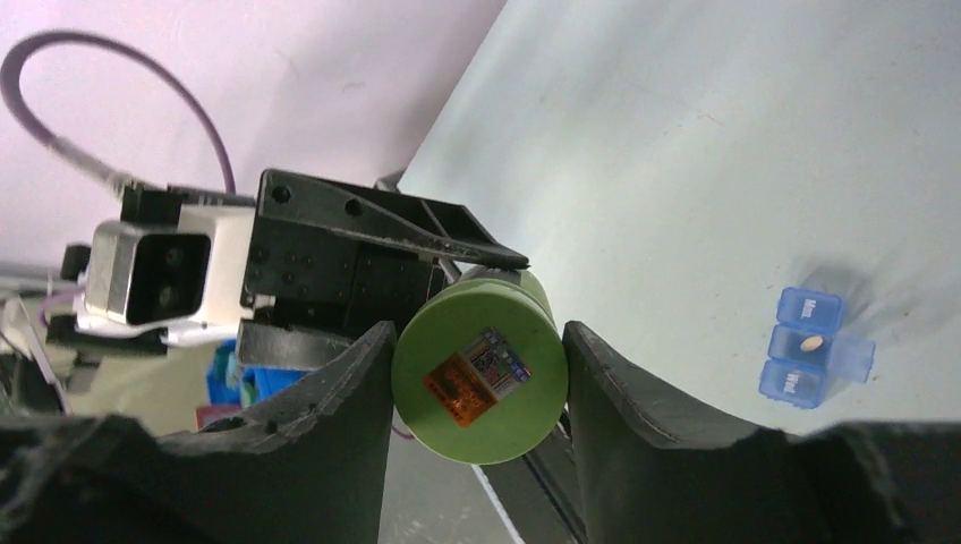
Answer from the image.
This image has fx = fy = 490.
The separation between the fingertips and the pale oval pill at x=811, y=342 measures 13 inches.
